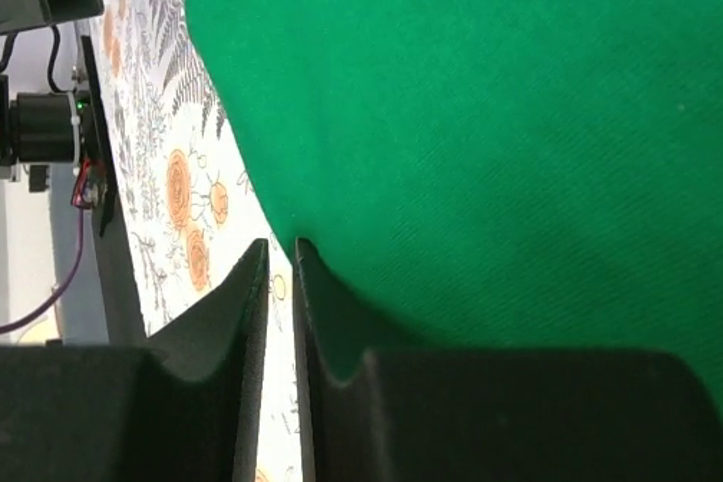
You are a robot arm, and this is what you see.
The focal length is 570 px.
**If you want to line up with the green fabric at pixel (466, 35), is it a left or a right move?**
right

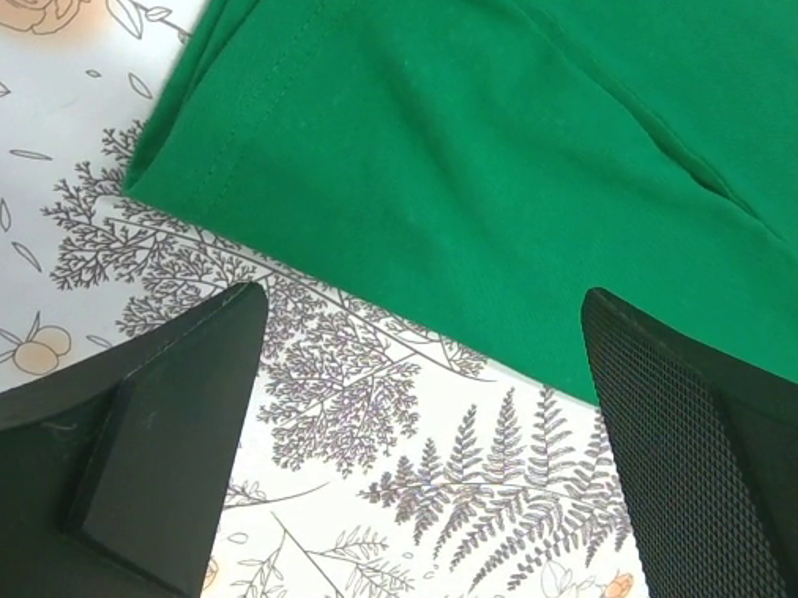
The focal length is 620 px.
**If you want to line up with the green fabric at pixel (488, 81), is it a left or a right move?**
right

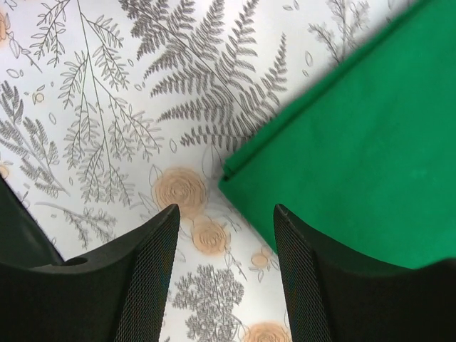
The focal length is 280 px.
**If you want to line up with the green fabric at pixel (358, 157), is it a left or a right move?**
right

